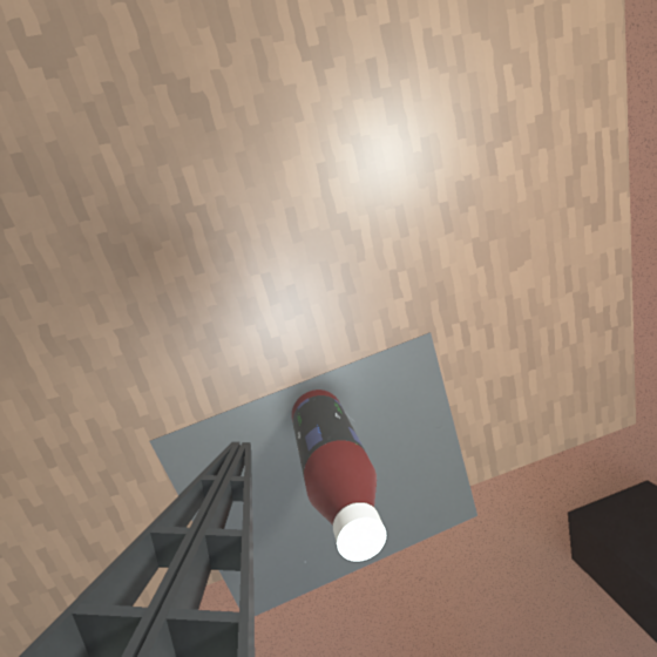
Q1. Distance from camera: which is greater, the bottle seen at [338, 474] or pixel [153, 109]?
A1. pixel [153, 109]

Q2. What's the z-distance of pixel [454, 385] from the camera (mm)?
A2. 408 millimetres

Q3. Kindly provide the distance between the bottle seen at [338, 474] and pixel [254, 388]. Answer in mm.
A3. 146 millimetres

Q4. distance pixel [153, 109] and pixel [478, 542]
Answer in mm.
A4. 1564 millimetres

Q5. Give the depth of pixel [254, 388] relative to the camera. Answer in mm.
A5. 364 millimetres

